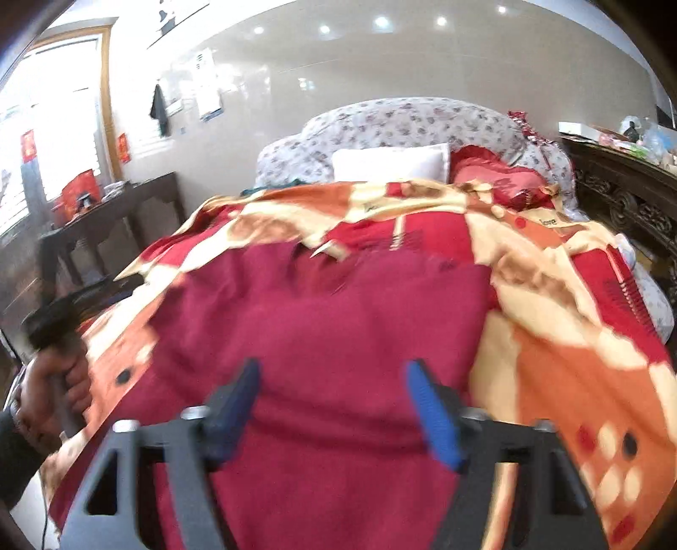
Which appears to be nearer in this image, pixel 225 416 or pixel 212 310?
pixel 225 416

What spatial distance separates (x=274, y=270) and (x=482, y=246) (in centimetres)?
31.8

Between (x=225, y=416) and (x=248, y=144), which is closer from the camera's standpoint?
(x=225, y=416)

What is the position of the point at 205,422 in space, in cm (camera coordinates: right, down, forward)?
(-4.1, 4.2, 6.8)

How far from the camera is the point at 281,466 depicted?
0.16 metres

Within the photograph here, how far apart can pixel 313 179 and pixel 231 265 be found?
2.292ft

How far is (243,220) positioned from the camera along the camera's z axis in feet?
1.70

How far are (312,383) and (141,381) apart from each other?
22.2 cm

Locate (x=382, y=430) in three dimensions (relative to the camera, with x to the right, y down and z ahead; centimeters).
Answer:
(3.5, 10.2, 16.8)

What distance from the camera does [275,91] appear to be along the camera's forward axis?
1054mm

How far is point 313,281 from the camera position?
1.024 feet

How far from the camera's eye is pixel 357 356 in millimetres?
224

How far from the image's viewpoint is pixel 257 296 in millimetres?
331

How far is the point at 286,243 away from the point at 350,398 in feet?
0.81

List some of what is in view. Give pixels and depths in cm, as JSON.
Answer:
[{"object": "white pillow", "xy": [389, 163], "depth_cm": 77.3}, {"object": "floral padded headboard", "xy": [402, 123], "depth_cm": 78.0}]

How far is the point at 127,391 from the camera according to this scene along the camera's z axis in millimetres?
236

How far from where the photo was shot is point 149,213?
1752 mm

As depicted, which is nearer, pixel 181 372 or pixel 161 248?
pixel 181 372
